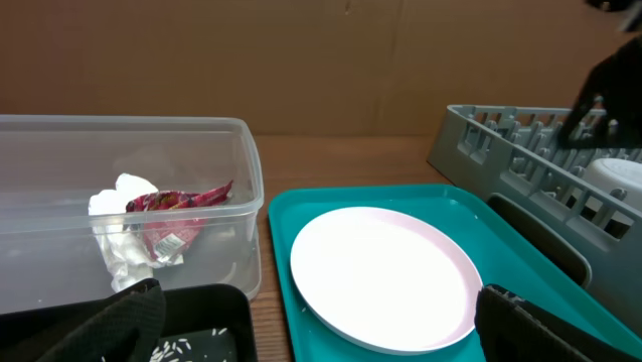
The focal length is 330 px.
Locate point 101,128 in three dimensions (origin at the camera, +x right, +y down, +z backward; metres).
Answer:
(-0.232, -0.055, -0.343)

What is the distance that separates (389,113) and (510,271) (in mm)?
384

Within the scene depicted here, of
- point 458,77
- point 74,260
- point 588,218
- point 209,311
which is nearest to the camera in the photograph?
point 74,260

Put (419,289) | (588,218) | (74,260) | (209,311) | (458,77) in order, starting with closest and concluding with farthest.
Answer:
(74,260)
(209,311)
(419,289)
(588,218)
(458,77)

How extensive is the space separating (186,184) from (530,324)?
39.3cm

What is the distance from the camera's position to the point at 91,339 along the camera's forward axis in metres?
0.066

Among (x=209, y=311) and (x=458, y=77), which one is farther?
(x=458, y=77)

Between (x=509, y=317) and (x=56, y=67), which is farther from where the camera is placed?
(x=56, y=67)

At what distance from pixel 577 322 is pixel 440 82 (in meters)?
0.471

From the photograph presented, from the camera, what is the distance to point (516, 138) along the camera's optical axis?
60.9 cm

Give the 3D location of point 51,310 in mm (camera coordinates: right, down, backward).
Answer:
(-179, 86, -216)

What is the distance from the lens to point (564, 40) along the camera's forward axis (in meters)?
0.665

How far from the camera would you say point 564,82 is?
0.721m

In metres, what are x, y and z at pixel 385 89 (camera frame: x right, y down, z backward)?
(0.124, -0.175, -0.625)

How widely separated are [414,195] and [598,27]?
58.6 centimetres

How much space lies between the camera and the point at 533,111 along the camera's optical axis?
24.49 inches

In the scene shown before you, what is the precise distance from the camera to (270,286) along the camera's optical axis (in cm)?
30.5

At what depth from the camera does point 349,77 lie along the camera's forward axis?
23.47 inches

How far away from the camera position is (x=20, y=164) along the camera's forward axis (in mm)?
337

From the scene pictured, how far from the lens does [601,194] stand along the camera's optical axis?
1.095ft

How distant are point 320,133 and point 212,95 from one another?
8.23 inches

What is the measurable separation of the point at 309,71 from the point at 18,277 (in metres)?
0.476

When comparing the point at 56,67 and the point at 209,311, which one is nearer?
the point at 209,311
